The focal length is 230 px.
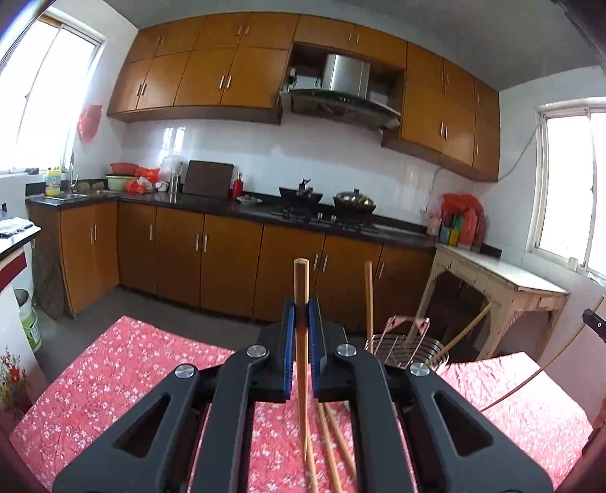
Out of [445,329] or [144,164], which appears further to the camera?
[144,164]

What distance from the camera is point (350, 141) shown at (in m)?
1.797

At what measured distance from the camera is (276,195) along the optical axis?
1.879 metres

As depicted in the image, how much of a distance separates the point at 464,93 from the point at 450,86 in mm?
164

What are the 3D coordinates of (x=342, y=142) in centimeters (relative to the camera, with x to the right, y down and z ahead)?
(33.5, -86.8, 179.7)

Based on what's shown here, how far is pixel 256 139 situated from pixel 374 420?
200.3 cm

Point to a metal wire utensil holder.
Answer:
[407, 351]

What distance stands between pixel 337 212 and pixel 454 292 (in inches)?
43.94

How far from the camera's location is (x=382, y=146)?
5.903ft

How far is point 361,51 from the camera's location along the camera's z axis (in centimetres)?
127.1

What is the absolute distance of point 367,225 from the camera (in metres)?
1.731

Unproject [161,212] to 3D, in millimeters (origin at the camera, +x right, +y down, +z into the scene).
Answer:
(-917, -222, 1319)

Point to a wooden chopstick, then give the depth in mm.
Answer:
(301, 292), 112 mm

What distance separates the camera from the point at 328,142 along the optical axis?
1.795 metres

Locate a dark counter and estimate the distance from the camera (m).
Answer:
(212, 205), 1.441 m

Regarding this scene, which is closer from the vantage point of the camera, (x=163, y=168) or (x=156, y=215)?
(x=156, y=215)

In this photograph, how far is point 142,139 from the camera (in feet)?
5.613

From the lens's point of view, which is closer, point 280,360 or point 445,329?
point 280,360

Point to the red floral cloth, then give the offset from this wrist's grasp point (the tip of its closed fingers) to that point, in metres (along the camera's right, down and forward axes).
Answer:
(159, 364), offset (-0.253, 0.176, 0.189)

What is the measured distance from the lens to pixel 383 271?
146.1 cm

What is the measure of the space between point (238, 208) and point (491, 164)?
2.182m
